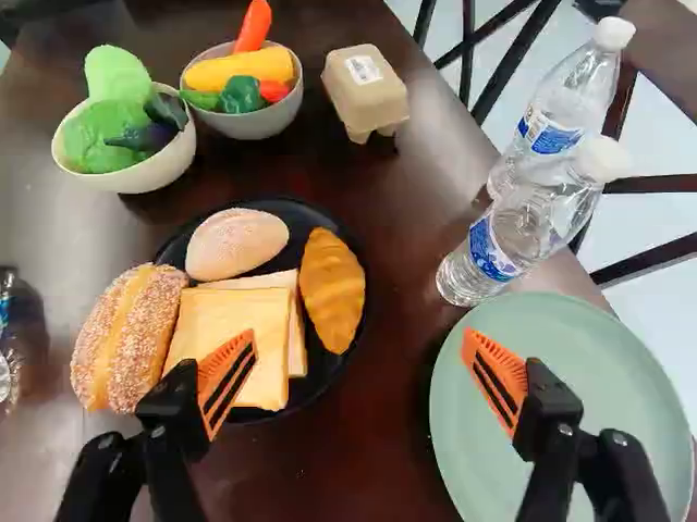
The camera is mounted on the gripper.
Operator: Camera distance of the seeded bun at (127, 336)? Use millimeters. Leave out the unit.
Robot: 208
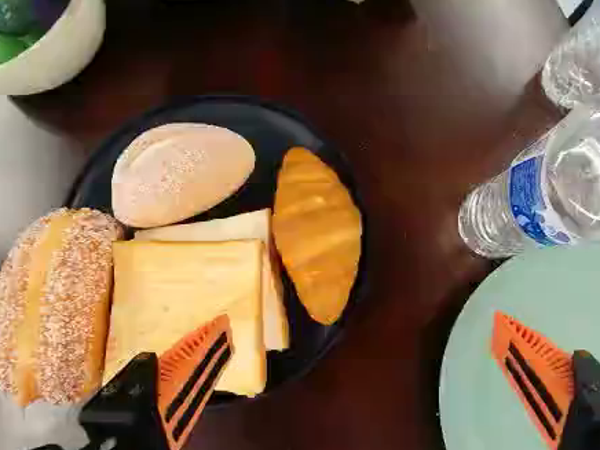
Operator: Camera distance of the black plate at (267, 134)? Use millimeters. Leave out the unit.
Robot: 301
